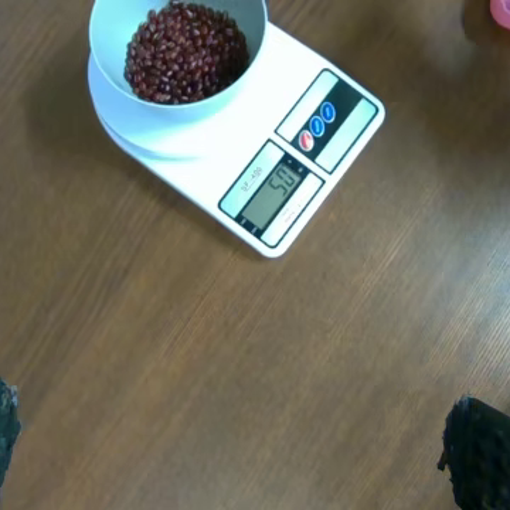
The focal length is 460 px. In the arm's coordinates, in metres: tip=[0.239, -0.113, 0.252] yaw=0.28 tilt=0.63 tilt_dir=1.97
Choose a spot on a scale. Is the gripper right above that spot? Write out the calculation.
Scale: pixel (255, 160)
Spot straight below the gripper: (264, 356)
Offset right in the image: about -0.007 m
Offset up in the image: about 0.148 m
Image right, in the arm's axes = (cos(yaw), sin(yaw)) = (cos(0.28), sin(0.28)) = (0.961, 0.276)
Image up, in the arm's axes = (-sin(yaw), cos(yaw)) = (-0.276, 0.961)
Move = offset right * image right + offset up * image up = -0.007 * (0.961, 0.276) + 0.148 * (-0.276, 0.961) = (-0.048, 0.140) m
Goal = tip + move = (0.239, -0.113) + (-0.048, 0.140) = (0.191, 0.027) m
Distance to move = sqrt((-0.048)^2 + 0.140^2) = 0.148 m
Lined up (within 0.02 m)? 0.148 >= 0.02, so no
